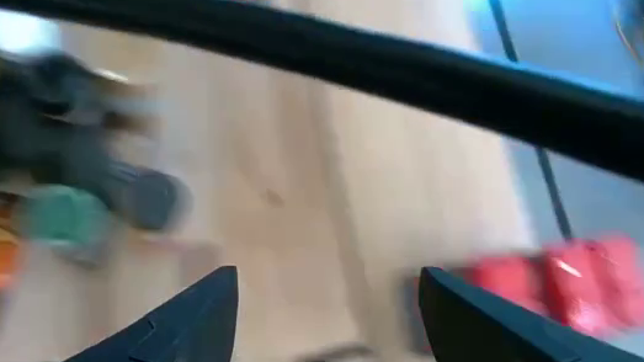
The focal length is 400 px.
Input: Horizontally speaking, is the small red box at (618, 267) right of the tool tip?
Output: Yes.
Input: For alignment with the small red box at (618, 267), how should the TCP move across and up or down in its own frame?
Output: 225 mm to the right, 81 mm down.
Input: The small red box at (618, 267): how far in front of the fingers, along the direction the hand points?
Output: Approximately 159 mm.
